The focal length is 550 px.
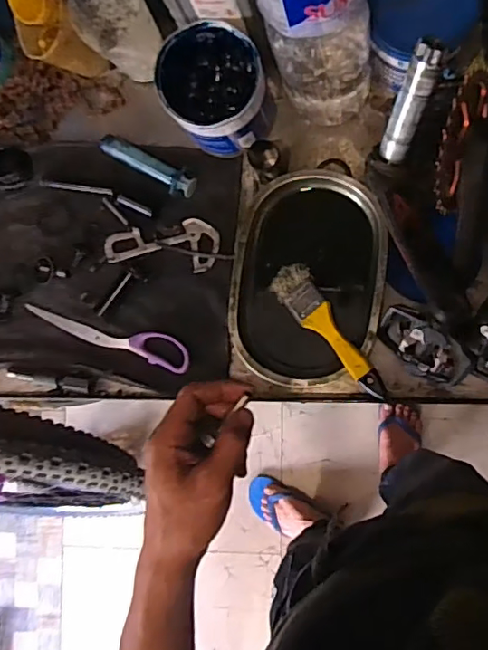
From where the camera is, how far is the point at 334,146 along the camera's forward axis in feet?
1.946

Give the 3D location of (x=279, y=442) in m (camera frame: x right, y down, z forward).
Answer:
(0.104, 0.307, 1.434)

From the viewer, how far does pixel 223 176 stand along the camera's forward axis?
24.01 inches

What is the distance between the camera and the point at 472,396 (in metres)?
0.534

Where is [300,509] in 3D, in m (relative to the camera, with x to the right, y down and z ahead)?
(0.149, 0.458, 1.349)

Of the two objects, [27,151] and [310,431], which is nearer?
[27,151]

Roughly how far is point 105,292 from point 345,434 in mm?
920

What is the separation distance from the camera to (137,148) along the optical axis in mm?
629

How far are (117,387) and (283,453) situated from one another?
34.78 inches

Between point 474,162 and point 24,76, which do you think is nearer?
point 474,162

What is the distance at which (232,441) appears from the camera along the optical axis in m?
0.410

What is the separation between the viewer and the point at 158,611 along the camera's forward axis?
0.394 metres

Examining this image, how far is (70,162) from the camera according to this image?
2.129 ft

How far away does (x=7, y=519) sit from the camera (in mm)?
1564

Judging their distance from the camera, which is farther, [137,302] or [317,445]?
[317,445]

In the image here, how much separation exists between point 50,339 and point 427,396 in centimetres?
41.2

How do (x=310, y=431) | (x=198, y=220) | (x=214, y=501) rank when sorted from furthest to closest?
(x=310, y=431) → (x=198, y=220) → (x=214, y=501)

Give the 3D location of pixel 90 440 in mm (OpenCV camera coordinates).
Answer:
(-277, 217, 1088)

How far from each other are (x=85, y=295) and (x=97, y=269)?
31 millimetres

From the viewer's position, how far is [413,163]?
0.533 m

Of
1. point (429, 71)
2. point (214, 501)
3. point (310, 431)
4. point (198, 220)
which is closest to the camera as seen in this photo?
point (214, 501)

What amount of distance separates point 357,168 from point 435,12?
6.42 inches

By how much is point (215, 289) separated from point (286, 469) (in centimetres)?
92.9
